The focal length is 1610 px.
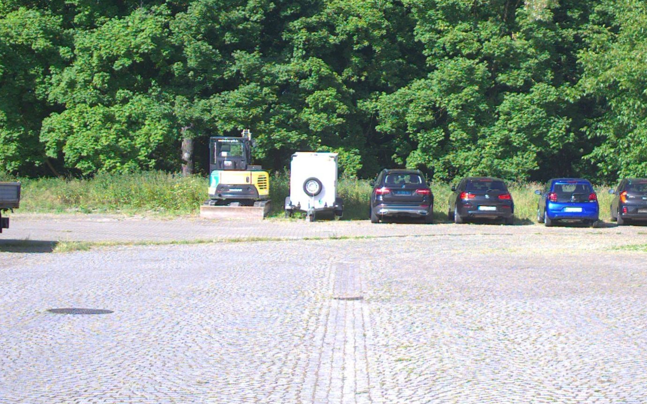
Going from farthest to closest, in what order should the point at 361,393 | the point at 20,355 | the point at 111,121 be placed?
1. the point at 111,121
2. the point at 20,355
3. the point at 361,393

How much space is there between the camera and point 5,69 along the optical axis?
197 ft

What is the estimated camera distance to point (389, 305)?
67.1 feet

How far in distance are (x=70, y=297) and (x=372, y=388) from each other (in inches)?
354

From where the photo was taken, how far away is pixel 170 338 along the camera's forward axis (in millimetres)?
15210

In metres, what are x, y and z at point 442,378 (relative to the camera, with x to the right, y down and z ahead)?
(0.93, 1.36, 12.50)

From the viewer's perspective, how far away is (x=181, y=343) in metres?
14.7

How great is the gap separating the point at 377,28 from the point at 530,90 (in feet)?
31.3

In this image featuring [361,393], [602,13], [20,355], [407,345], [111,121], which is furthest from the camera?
[602,13]

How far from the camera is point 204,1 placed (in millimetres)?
61173

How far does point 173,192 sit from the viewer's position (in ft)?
177

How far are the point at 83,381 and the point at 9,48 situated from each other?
164 ft

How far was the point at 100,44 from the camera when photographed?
60.9 metres

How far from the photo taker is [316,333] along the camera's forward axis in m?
16.2

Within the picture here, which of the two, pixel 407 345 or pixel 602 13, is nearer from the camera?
pixel 407 345

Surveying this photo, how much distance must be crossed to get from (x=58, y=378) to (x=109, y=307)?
6759mm

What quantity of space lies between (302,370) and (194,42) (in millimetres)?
48252

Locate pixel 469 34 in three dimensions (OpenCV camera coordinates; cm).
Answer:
(552, -631, 6083)

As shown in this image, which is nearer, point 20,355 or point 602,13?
point 20,355

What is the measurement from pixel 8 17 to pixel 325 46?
12.2m

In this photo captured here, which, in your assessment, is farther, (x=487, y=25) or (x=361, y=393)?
(x=487, y=25)

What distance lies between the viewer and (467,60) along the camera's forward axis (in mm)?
66785

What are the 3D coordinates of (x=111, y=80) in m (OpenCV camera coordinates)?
(-7.95, -4.52, 60.49)
